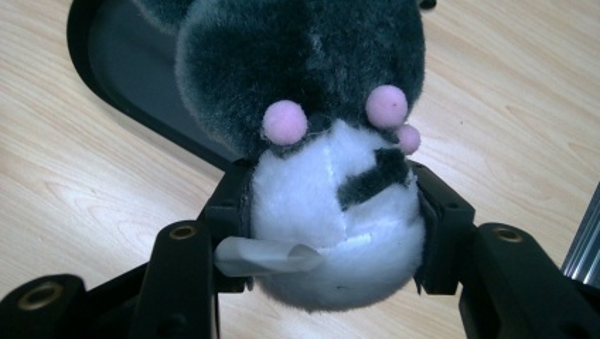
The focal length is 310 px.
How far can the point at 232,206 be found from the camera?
0.08 meters

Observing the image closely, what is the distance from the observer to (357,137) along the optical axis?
80 millimetres

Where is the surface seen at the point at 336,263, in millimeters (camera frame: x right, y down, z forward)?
(9, 23, 74)

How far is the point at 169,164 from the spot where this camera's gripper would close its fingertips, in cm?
22.1

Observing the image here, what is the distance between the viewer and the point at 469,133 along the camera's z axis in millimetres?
311

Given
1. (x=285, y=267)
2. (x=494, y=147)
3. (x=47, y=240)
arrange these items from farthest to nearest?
(x=494, y=147) > (x=47, y=240) > (x=285, y=267)

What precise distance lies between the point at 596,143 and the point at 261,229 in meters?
0.40

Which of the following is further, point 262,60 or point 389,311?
point 389,311

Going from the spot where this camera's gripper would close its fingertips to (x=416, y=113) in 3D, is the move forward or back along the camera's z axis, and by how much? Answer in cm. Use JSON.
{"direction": "forward", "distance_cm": 19.6}

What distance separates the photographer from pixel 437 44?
0.32 m

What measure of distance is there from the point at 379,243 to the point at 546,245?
333mm

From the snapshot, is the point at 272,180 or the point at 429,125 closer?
the point at 272,180

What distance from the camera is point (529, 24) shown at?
1.056ft

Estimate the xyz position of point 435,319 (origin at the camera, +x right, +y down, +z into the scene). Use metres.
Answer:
(0.131, 0.145, 0.294)

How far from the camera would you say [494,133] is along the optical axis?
31.2 cm

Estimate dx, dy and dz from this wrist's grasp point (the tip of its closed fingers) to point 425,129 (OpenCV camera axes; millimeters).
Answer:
(117, -47, 196)

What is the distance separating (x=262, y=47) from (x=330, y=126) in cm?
2.7

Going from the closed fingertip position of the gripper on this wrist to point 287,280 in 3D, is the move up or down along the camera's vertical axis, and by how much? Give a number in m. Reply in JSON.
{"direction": "down", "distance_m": 0.022}

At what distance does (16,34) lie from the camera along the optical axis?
289 millimetres

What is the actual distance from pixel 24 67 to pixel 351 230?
36.3cm

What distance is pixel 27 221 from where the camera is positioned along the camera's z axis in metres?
0.28

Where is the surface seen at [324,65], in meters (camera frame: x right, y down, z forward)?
(0.006, -0.027, 0.079)

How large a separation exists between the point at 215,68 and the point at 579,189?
1.279 feet

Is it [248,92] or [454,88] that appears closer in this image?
[248,92]

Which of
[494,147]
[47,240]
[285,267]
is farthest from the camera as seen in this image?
[494,147]

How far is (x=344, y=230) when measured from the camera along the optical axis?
0.07m

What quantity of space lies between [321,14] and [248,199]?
2.08 inches
